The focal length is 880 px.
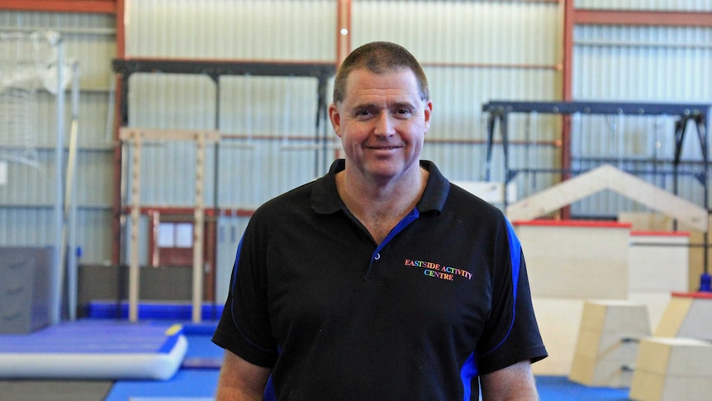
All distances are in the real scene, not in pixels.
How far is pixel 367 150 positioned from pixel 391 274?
26 cm

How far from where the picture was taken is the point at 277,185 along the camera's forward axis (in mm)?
13555

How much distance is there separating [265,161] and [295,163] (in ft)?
1.50

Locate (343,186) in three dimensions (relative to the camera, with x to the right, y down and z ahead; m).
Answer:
(-0.03, -0.03, 1.95)

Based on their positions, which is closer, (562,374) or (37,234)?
(562,374)

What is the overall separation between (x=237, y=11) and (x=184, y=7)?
0.81 meters

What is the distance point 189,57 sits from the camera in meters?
13.6

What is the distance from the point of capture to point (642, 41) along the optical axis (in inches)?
543

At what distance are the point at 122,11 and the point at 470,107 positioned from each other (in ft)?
18.2

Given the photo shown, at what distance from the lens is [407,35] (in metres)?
13.8

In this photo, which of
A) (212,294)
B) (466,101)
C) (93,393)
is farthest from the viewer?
(466,101)

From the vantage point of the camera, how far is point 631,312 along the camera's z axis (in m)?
6.58

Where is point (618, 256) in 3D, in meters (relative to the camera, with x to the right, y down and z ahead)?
(2.15, 0.46, 7.18)

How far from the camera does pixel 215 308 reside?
10.3 m

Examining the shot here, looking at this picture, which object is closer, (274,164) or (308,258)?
(308,258)

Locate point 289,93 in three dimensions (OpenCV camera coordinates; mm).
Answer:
(-1032, -1653, 13617)

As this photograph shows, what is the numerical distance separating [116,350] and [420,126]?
5799 mm

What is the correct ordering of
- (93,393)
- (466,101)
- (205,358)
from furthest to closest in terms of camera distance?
(466,101) > (205,358) > (93,393)

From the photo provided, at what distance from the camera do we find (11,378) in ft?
22.1

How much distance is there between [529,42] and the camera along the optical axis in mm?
13781

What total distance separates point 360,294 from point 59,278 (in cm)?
840

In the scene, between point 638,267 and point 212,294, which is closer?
point 638,267

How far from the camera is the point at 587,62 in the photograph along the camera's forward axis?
13.8 m
